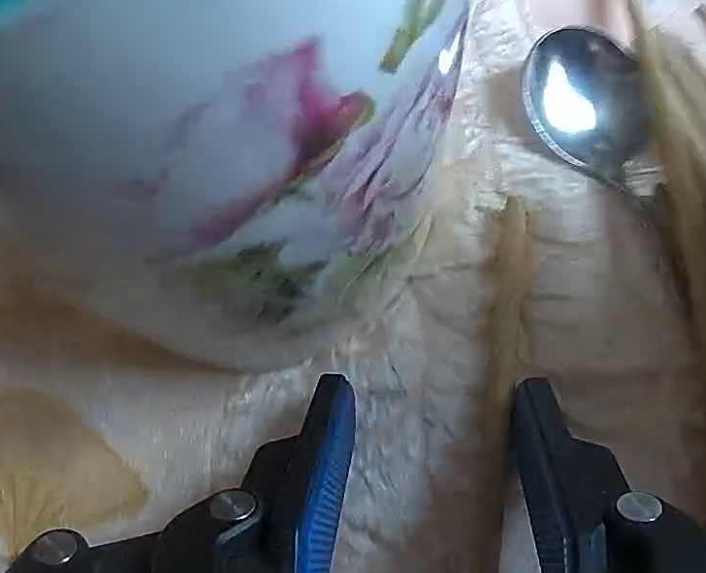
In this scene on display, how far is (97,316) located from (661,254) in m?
0.145

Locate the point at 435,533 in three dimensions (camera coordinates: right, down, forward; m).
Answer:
(0.016, 0.051, 0.116)

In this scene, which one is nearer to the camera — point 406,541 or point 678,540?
point 678,540

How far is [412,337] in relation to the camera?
0.136 meters

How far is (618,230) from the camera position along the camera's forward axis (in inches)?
5.48

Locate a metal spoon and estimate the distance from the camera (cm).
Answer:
[579, 102], 14.9 cm

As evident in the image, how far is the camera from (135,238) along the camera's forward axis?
71 mm

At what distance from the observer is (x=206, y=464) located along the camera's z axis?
12.9 centimetres

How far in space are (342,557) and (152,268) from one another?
2.92 inches

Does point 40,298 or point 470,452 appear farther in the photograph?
point 40,298

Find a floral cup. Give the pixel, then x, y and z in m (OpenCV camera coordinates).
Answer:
[167, 29], at (-0.016, -0.021, 0.045)

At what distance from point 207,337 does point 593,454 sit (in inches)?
2.81

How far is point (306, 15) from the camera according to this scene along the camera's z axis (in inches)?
2.08

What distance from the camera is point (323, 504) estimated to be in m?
0.091

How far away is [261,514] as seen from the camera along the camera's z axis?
83 mm

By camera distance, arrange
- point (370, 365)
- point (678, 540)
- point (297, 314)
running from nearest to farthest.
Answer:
point (678, 540)
point (297, 314)
point (370, 365)

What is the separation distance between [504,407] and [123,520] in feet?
0.299

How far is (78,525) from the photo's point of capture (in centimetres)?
12.5

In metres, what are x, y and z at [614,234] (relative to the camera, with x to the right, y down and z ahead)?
(0.065, -0.013, 0.139)
